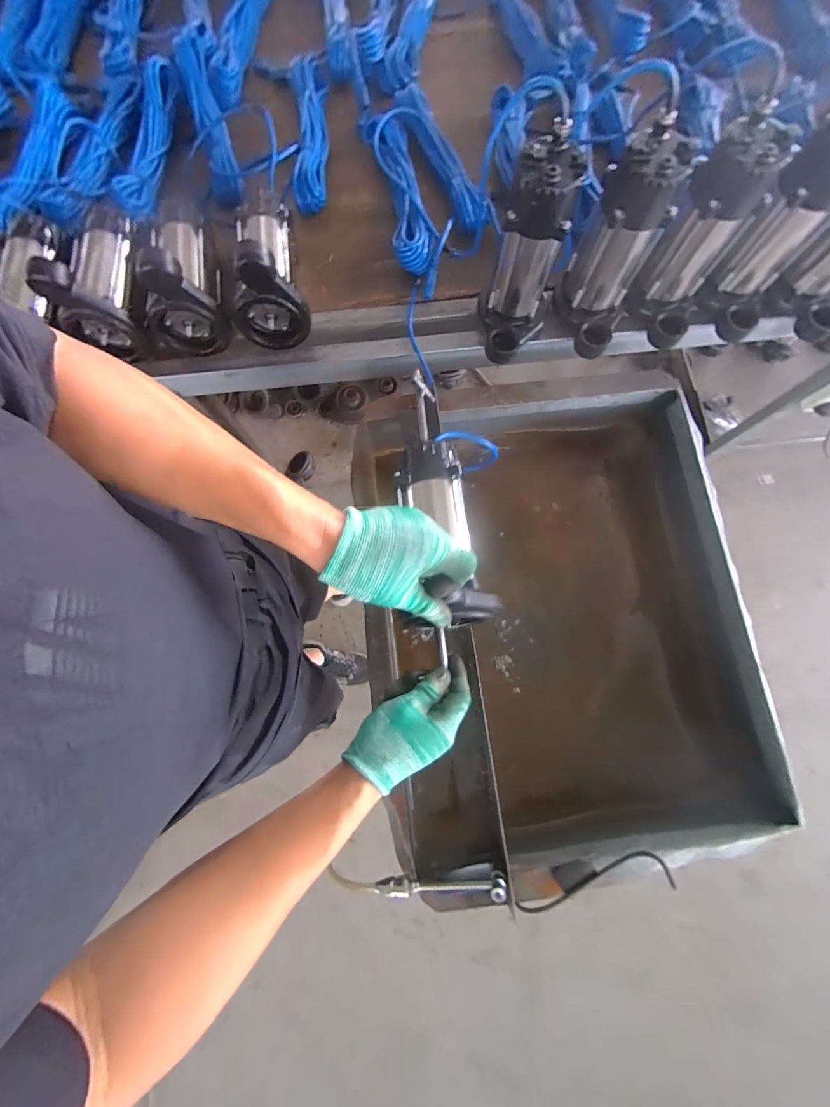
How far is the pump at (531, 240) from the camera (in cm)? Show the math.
Edge pixels: (560, 116), (497, 364)
Physical size ~ 38.6 cm
Size in the image = sqrt((560 - 497)**2 + (364 - 116)**2) = 256 px
Focal length ~ 380 px
Depth = focal length * physical size / size in the image = 380 * 38.6 / 256 = 57.3 cm
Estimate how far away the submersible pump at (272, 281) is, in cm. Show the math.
Edge pixels: (259, 191), (292, 349)
Physical size ~ 26.5 cm
Size in the image = sqrt((292 - 259)**2 + (349 - 191)**2) = 161 px
Depth = focal length * physical size / size in the image = 380 * 26.5 / 161 = 62.5 cm
